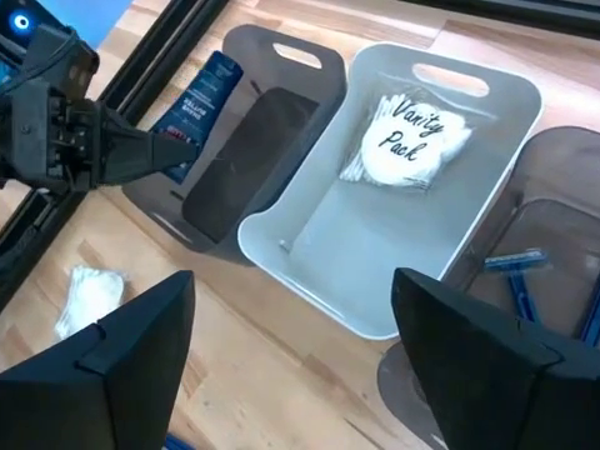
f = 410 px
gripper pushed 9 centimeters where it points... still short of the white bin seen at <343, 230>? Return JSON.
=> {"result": true}
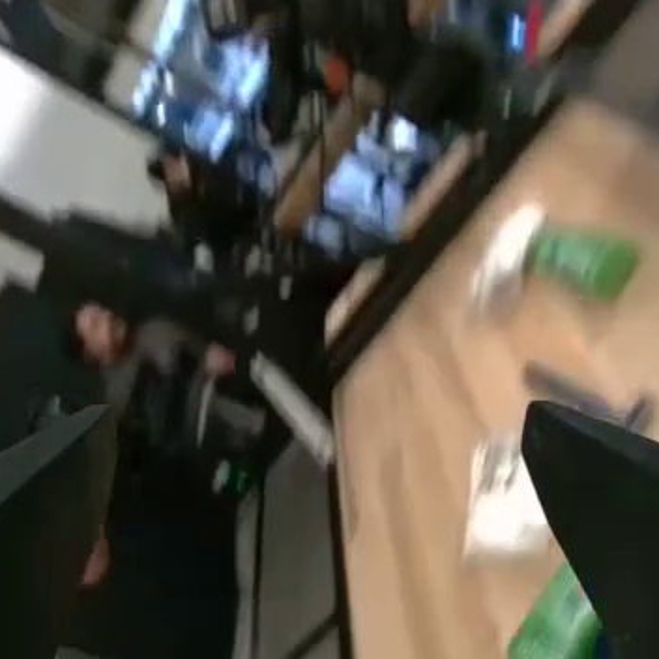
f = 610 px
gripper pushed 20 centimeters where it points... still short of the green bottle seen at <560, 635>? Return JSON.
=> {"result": false}
